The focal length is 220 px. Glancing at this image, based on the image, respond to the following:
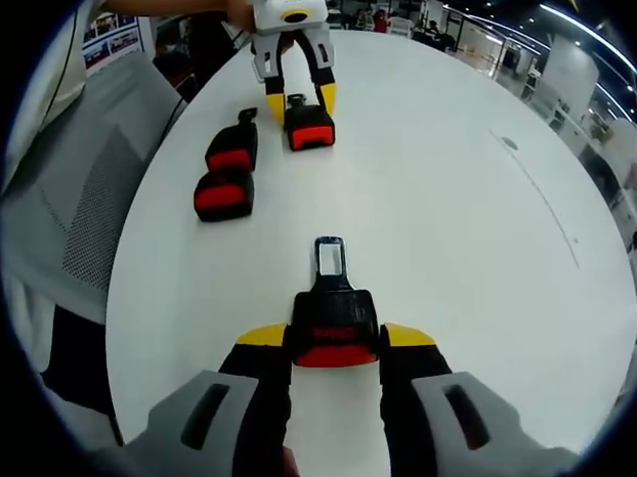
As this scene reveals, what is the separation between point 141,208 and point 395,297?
0.29 meters

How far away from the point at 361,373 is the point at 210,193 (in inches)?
7.04

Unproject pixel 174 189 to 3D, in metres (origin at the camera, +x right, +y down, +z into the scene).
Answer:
(-0.172, -0.057, 0.214)

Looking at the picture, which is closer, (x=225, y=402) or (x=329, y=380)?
(x=225, y=402)

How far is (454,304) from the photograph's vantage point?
14.9 centimetres

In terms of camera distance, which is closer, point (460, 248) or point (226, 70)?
point (460, 248)

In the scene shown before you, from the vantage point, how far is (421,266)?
168 mm

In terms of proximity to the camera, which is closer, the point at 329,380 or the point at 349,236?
the point at 329,380

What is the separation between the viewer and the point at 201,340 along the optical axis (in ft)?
0.44

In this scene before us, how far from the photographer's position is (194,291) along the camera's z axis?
0.507 feet

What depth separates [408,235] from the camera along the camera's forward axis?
7.21 inches

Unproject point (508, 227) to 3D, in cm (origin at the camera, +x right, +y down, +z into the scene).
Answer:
(23.2, -1.2, 19.1)

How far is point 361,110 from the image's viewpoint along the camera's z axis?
0.956 ft

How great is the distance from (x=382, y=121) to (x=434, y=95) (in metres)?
0.20

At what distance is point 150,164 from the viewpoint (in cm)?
26.4

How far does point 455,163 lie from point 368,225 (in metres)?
0.17

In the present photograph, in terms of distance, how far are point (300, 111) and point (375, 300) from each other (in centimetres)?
22.1

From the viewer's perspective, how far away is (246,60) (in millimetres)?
521

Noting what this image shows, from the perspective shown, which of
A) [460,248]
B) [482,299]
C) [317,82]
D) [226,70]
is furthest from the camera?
[226,70]

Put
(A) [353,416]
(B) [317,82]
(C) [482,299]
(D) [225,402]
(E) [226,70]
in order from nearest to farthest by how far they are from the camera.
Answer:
(D) [225,402], (A) [353,416], (C) [482,299], (B) [317,82], (E) [226,70]

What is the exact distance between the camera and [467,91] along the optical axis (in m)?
0.36

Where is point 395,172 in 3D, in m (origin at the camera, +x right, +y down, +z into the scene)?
(0.086, -0.074, 0.226)

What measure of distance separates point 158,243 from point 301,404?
195mm
